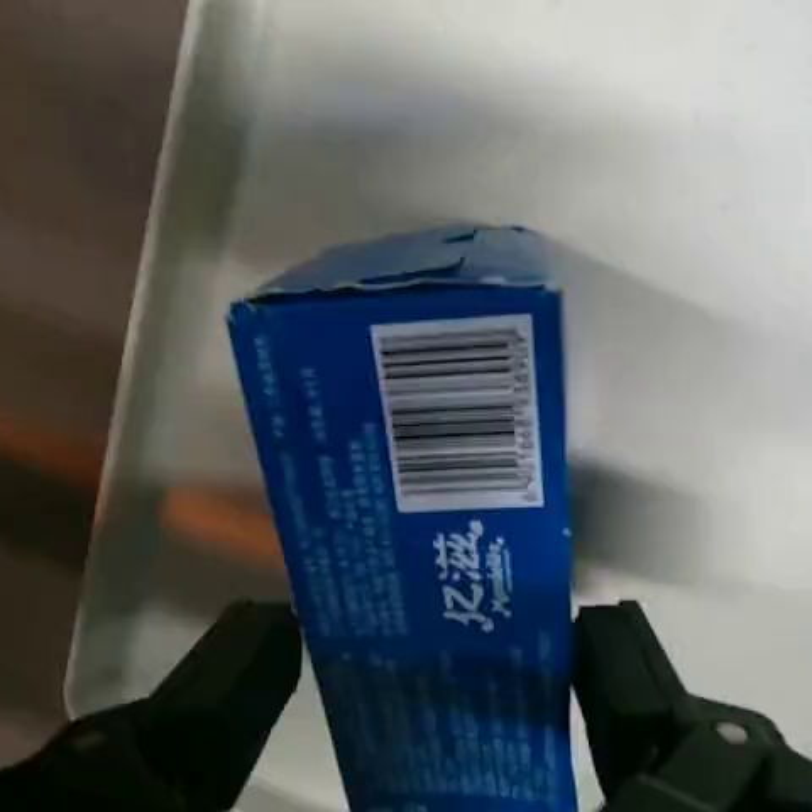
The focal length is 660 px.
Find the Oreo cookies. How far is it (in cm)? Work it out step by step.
Pixel: (415, 559)
Endpoints: (277, 528), (568, 517)
Span in the image = √((568 - 277)² + (528 - 517)²) = 291 px
True span ≈ 5.2 cm
Distance from the camera = focal length × true span / span in the image = 660 × 5.2 / 291 = 11.8 cm
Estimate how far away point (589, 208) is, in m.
0.150
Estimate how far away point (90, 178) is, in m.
0.160
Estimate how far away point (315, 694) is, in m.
0.218
